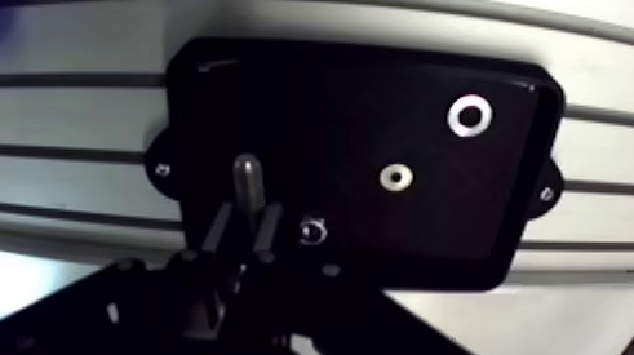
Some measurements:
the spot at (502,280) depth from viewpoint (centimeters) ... 30
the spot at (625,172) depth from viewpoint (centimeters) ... 27
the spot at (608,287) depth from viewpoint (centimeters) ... 31
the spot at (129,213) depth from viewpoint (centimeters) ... 30
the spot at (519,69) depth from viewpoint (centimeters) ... 23
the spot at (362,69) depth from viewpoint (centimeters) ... 23
